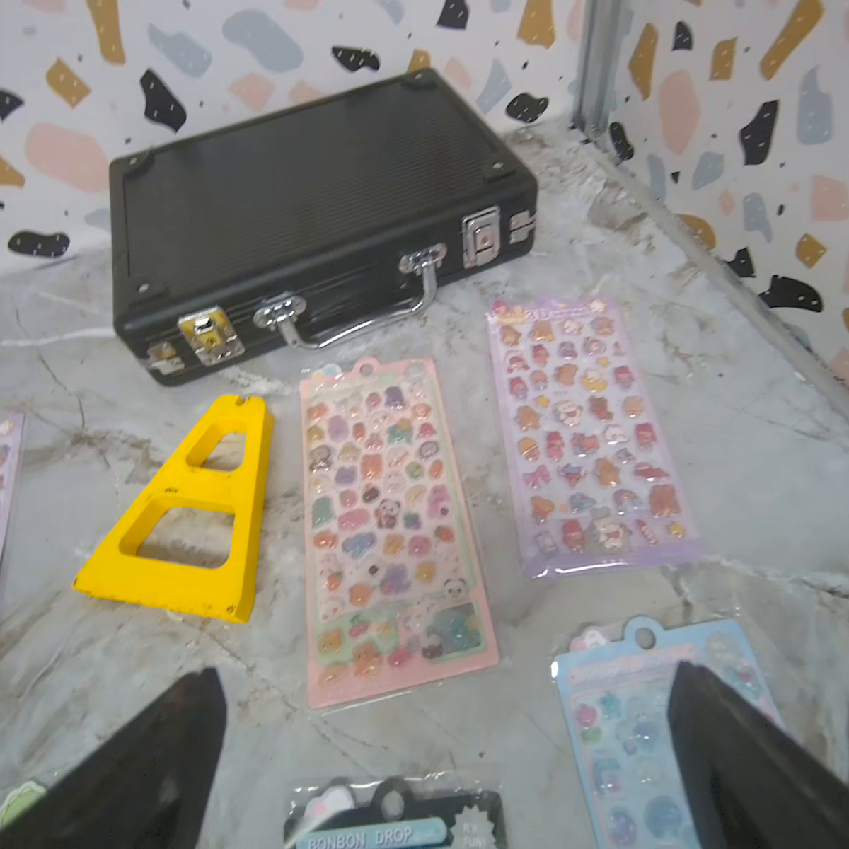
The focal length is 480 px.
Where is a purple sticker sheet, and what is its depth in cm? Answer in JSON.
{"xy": [601, 508], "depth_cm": 27.0}
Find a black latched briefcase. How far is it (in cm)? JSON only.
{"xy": [294, 225], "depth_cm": 32.7}
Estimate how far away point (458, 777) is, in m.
0.210
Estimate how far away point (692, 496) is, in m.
0.269
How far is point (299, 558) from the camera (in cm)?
26.8
